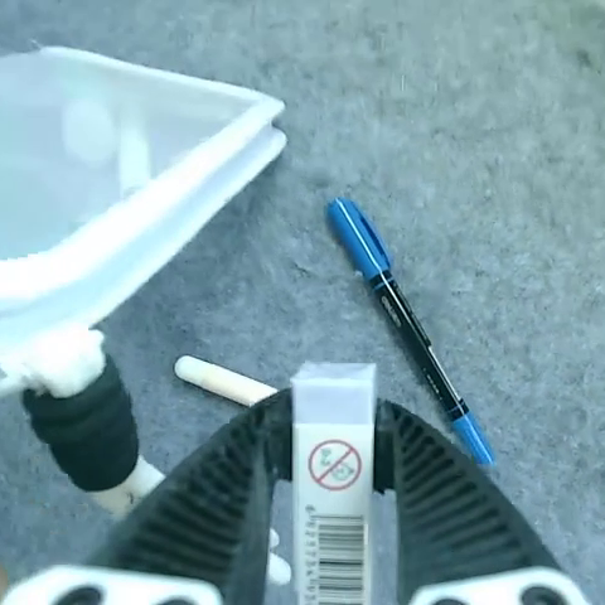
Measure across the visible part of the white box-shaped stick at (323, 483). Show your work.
Real span ≈ 1.7 cm
Edge pixels: (291, 483), (372, 483)
Span in the image = 372 - 291 = 81 px
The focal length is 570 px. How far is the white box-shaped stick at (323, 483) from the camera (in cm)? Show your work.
Depth = focal length * real span / span in the image = 570 * 1.7 / 81 = 12.0 cm
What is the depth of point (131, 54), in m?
0.28
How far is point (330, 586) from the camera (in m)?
0.12
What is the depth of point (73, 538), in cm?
26.8
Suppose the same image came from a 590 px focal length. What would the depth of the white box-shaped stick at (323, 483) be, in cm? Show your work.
Depth = focal length * real span / span in the image = 590 * 1.7 / 81 = 12.4 cm
